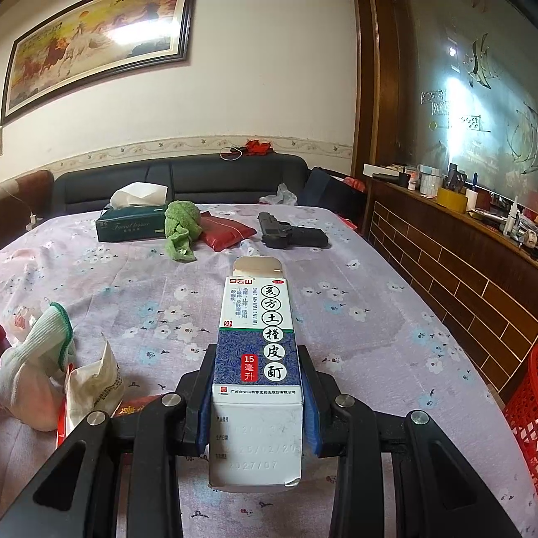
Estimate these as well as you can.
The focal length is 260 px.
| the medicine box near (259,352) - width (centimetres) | 3.5 |
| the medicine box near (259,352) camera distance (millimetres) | 105 |
